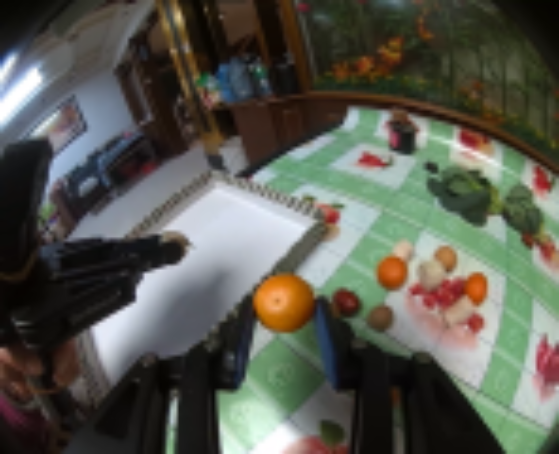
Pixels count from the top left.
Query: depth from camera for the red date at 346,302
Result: 173 mm
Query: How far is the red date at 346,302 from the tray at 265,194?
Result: 176 mm
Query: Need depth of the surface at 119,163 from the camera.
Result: 2628 mm
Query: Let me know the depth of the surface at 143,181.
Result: 2837 mm
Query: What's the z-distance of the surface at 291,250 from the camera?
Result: 202 mm
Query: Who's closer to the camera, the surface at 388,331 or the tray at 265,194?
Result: the surface at 388,331
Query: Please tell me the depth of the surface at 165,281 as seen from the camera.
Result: 242 mm
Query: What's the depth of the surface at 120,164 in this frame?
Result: 2734 mm
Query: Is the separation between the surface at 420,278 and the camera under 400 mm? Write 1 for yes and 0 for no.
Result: 1
